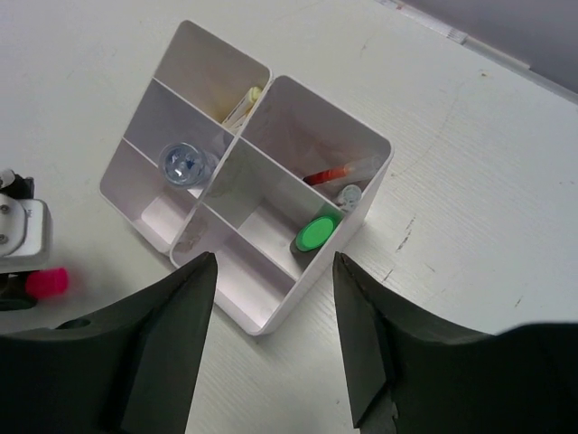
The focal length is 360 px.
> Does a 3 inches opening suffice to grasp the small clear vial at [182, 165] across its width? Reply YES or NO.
YES
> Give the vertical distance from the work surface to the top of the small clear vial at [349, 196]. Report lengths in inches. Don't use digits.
five inches
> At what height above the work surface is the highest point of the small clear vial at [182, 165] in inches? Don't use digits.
five inches
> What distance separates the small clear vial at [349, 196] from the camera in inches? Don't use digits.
eight inches
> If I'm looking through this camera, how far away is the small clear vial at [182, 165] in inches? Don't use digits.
nine inches
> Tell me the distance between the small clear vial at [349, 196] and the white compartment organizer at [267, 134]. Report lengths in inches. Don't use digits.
four inches
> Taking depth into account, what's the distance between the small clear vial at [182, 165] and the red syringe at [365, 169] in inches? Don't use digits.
five inches
